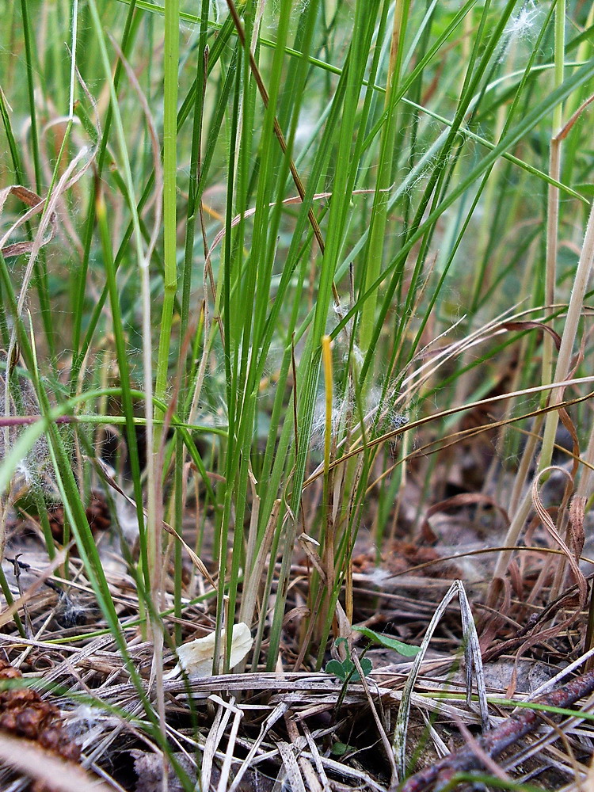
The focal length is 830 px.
What's the z-distance of the bleached grass blade @ x=418, y=660 from the camera? Measure in centimetres. No need to be exact. Tell me briefly.
=> Close to 19 centimeters.
How far off is the tiny green sprout @ x=348, y=666 from whoever took this picture? Measure in centimetres. No need to be exact. Answer in a sentence.
=> It's about 19 centimeters away.
How far is the curled dry leaf @ x=206, y=653 from me, looking through this camera? Measure in centimetres. No need to be exact. Tell me briefly.
=> 20 centimeters.
